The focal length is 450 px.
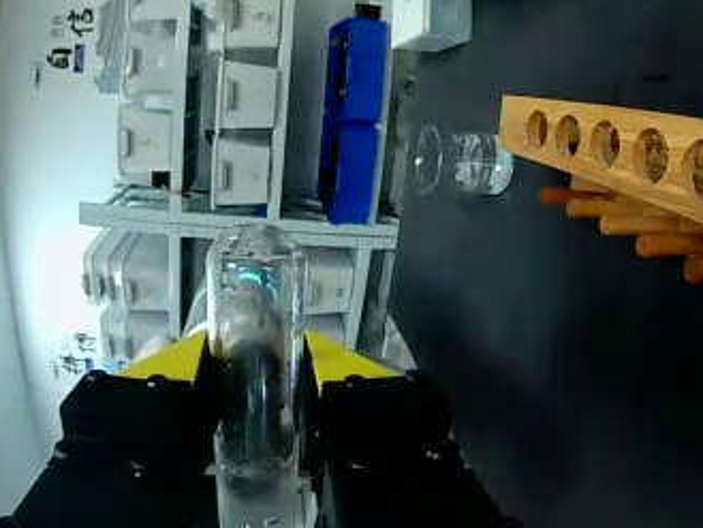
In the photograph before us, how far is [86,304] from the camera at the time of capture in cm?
245.5

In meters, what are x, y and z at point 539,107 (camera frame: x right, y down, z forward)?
(0.109, -0.080, 0.227)

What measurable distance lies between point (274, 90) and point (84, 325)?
1988 millimetres

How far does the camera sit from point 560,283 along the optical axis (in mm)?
338

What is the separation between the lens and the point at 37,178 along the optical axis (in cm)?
211.1

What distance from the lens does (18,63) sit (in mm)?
1826

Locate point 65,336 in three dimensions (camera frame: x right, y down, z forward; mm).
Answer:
(-1833, 567, 2526)

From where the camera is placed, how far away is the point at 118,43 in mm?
1907

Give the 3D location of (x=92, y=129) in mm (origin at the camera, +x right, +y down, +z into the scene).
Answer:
(-1390, -698, 2066)

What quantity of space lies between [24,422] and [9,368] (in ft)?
1.766

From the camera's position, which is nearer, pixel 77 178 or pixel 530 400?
pixel 530 400

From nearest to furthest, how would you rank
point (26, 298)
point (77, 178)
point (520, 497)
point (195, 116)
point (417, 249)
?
point (520, 497) → point (417, 249) → point (195, 116) → point (77, 178) → point (26, 298)

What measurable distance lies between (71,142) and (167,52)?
963 mm

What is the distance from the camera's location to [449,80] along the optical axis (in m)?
0.545

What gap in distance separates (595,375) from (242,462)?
0.869ft

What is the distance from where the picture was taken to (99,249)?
6.227ft

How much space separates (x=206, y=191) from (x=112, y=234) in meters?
0.531

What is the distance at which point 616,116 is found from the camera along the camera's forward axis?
6.56 inches

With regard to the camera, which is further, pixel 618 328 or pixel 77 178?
pixel 77 178

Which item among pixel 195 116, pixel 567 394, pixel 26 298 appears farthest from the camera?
pixel 26 298

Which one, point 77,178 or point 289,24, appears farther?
point 77,178

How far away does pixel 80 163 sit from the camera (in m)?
2.124

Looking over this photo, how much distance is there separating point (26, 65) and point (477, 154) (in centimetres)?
257.9
